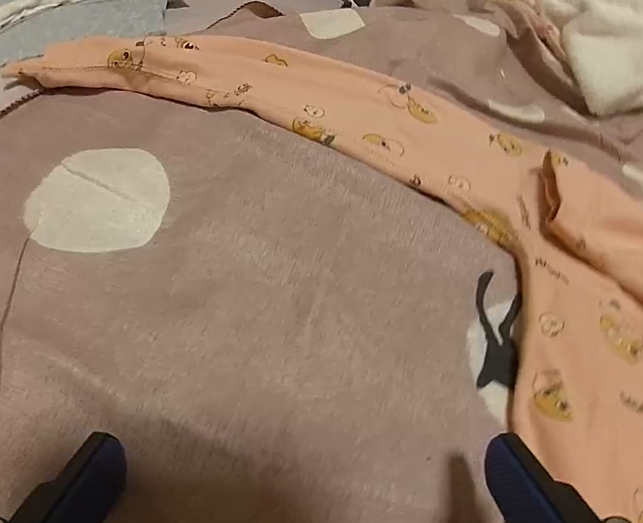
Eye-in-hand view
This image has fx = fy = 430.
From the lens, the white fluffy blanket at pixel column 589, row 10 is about 391 mm away.
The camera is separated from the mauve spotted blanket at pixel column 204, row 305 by 132 mm.
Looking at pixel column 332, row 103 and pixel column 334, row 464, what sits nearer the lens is pixel column 334, row 464.
